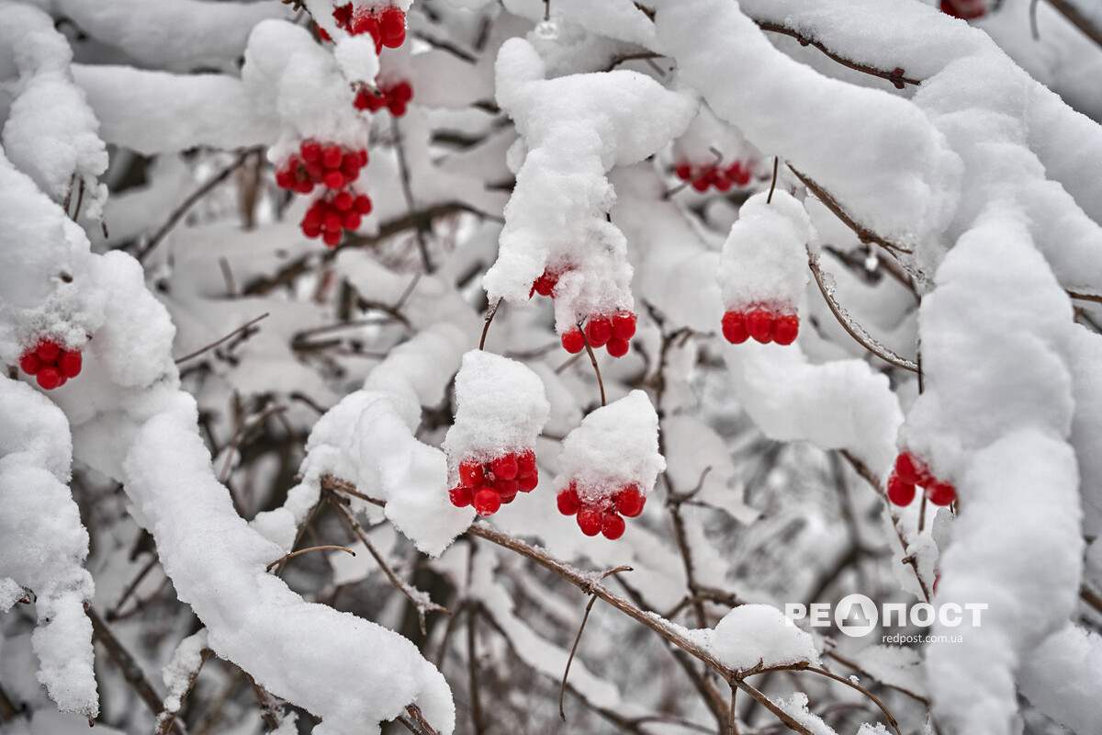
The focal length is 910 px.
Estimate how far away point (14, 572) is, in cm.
31.6
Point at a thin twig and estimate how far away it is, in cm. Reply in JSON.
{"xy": [579, 639], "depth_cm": 30.8}
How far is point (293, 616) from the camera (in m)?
0.305
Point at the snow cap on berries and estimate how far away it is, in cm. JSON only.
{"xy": [766, 254], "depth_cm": 30.0}
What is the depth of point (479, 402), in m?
0.286
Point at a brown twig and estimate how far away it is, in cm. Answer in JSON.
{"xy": [842, 60], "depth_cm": 32.4}
